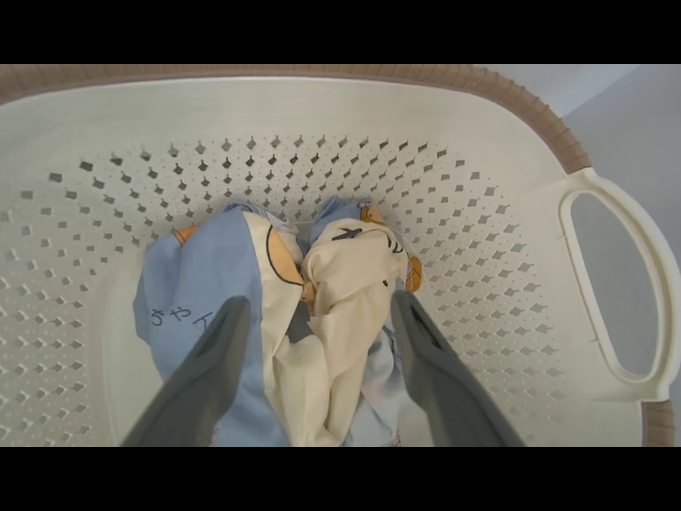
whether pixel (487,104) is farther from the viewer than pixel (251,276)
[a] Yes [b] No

[b]

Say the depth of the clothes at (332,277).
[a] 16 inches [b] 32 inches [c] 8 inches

[c]

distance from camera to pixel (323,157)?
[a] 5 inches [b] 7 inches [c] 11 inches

[b]

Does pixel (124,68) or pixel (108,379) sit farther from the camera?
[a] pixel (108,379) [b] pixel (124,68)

[a]

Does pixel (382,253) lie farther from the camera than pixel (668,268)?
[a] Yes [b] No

[a]

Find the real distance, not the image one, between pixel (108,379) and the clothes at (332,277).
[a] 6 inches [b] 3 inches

[a]

